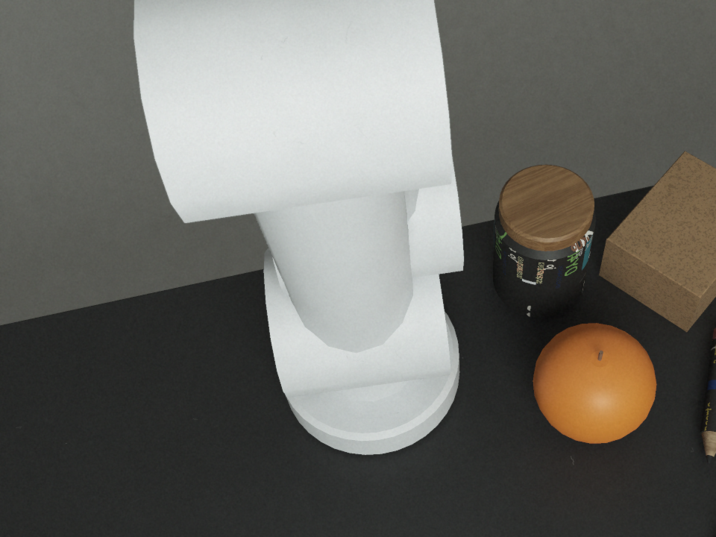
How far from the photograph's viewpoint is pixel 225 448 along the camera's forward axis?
723 millimetres

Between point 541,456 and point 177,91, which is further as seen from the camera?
point 541,456

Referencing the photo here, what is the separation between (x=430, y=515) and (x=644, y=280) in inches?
8.94

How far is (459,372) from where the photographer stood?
72.3 cm

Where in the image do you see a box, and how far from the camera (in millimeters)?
(669, 245), 710 millimeters

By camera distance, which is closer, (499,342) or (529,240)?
(529,240)

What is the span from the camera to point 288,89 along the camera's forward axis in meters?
0.354

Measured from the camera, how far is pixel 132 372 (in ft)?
2.499

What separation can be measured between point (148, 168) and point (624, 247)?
1.228 meters

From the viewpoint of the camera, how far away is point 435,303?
1.995 feet

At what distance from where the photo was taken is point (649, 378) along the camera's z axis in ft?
2.145

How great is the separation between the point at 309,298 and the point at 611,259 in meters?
0.290

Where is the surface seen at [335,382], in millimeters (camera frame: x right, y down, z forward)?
(-14, 72, 633)

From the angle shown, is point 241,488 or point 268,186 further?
point 241,488

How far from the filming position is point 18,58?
196.2 cm

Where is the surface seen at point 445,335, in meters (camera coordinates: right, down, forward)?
(0.054, 0.041, 0.613)

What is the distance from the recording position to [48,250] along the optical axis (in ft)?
5.650

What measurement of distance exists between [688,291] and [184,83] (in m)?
0.453
